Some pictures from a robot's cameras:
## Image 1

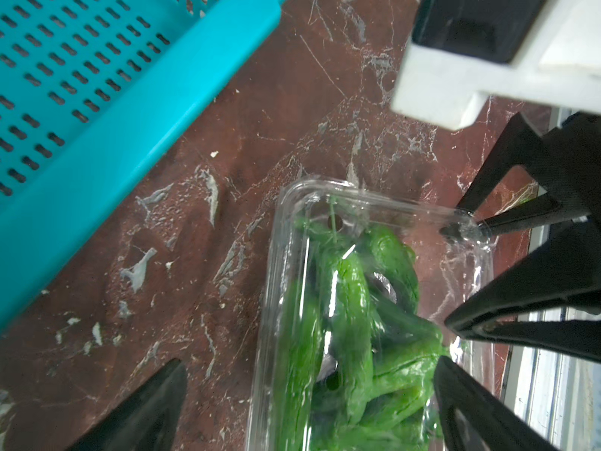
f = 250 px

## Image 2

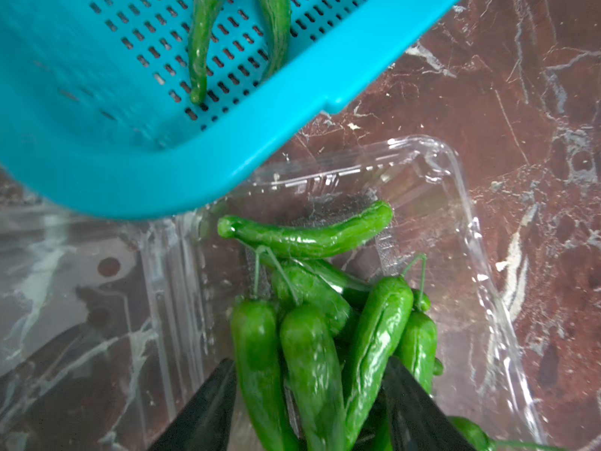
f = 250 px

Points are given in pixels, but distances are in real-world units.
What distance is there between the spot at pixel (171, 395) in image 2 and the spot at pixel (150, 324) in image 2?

3.9 cm

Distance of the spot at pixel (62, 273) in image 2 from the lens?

14.8 cm

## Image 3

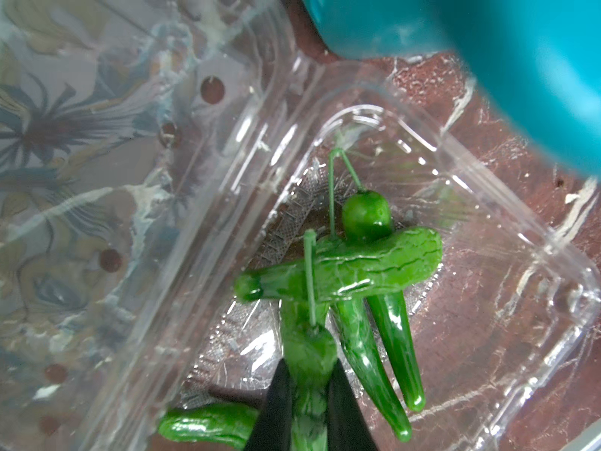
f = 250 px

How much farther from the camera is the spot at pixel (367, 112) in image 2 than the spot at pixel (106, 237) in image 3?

7.0 cm

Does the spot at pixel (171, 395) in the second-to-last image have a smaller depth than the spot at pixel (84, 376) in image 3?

No

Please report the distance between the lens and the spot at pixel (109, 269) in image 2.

15.1 cm

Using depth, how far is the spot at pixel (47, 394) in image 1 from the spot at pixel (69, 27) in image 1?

20.4 cm

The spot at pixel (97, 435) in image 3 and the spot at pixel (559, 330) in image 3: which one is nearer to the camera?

The spot at pixel (97, 435) in image 3

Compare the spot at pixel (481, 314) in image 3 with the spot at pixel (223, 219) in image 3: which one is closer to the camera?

The spot at pixel (223, 219) in image 3

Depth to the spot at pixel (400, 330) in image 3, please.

12.1 cm

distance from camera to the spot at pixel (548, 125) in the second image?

19.5 cm

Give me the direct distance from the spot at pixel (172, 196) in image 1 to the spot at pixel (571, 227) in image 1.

19.7 cm

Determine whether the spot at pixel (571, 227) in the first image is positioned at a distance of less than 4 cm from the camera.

No

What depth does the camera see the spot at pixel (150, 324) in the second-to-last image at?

14.8 cm

